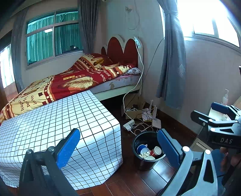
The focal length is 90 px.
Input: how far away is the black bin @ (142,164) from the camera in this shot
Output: The black bin @ (142,164) sits 18.3 inches from the camera.
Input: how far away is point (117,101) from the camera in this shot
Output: Point (117,101) sits 57.6 inches from the camera.
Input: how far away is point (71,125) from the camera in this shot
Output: Point (71,125) sits 16.1 inches from the camera.
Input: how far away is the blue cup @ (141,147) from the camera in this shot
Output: The blue cup @ (141,147) sits 23.5 inches from the camera.
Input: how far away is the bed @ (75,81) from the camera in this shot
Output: The bed @ (75,81) sits 31.6 inches from the camera.
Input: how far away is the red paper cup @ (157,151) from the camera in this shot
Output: The red paper cup @ (157,151) sits 20.2 inches from the camera.
